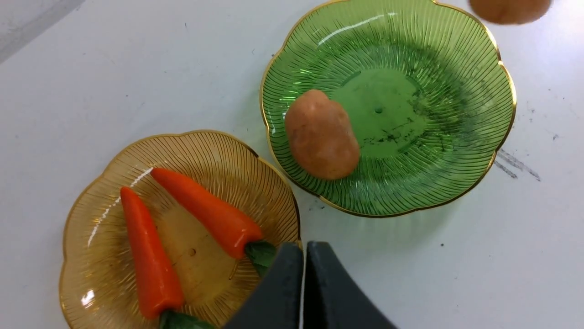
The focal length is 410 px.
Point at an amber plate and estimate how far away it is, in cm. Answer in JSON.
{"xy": [207, 154], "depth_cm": 44.2}
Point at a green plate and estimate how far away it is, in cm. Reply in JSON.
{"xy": [400, 56], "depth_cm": 46.8}
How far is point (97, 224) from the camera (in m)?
0.432
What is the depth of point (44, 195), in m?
0.487
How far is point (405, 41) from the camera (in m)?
0.467
